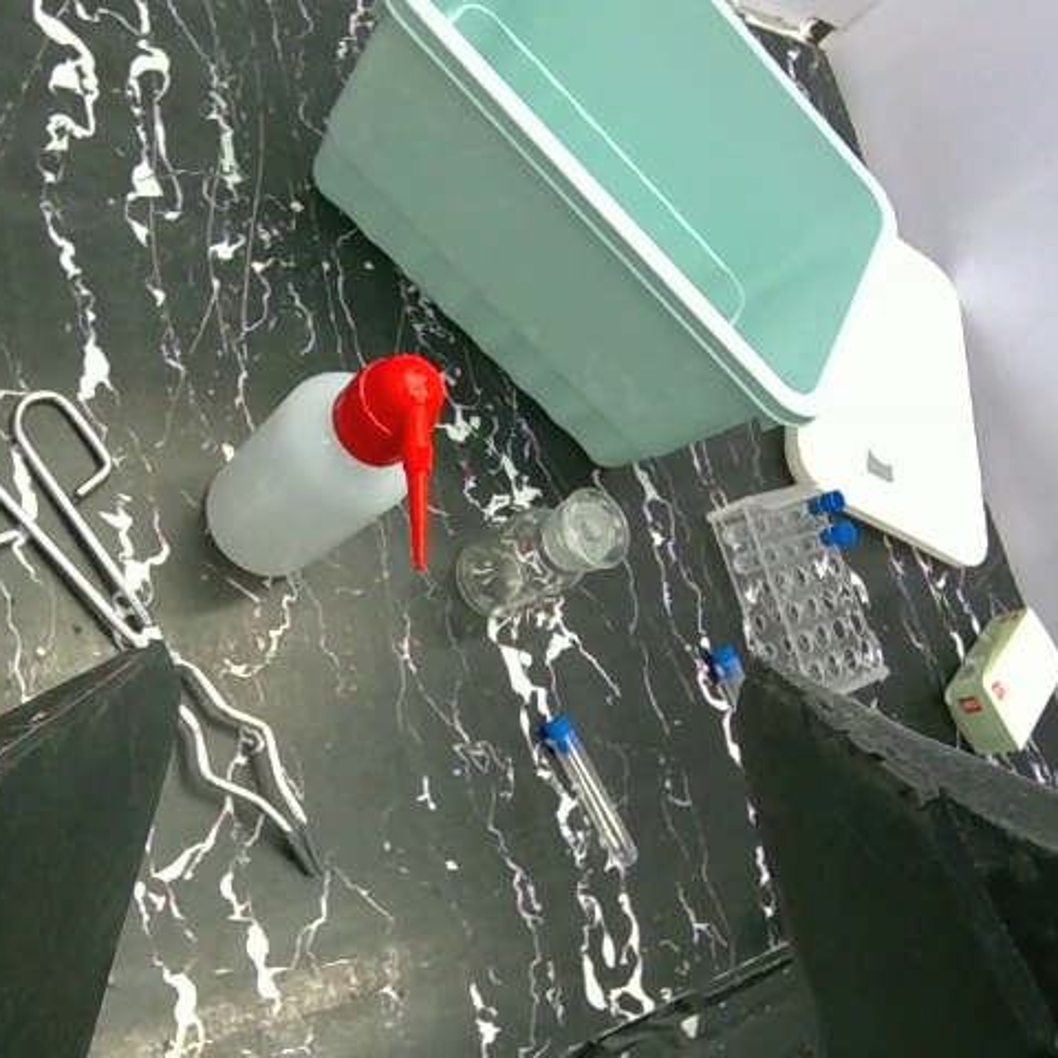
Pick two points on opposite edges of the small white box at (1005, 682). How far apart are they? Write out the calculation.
Physical size ≈ 7.1 cm
Opposite edges: (963, 659), (1046, 704)
Size in pixels = √((1046 − 963)² + (704 − 659)²) = 94 px
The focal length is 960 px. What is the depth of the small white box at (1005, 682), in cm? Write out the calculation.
Distance from the camera = focal length × physical size ÷ size in pixels = 960 × 7.1 ÷ 94 = 72.5 cm
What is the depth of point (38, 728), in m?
0.100
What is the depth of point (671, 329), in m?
0.448
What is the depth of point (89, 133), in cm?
45.7
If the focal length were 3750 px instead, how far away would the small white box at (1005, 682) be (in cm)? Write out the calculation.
Distance from the camera = focal length × physical size ÷ size in pixels = 3750 × 7.1 ÷ 94 = 283.2 cm
